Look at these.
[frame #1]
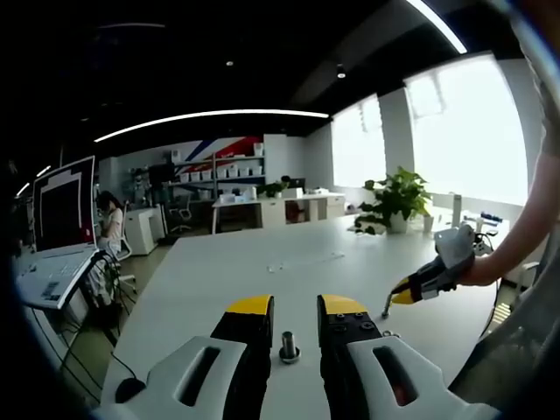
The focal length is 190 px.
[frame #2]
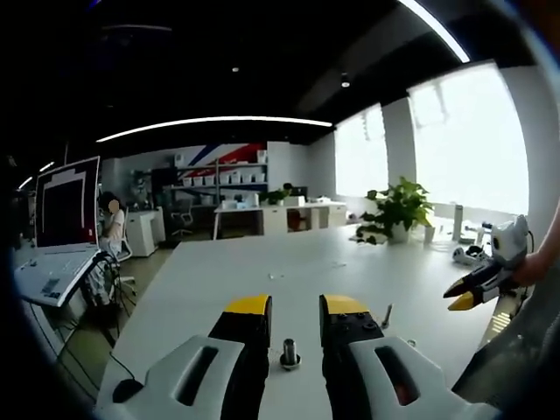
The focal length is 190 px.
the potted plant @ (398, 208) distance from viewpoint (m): 0.83
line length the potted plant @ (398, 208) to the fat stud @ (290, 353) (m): 0.84
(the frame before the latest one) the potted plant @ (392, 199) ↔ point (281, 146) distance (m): 4.97
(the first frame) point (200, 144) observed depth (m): 4.66
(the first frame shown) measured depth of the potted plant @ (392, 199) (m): 0.84
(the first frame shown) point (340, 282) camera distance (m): 0.49
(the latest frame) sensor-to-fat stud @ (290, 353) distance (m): 0.23
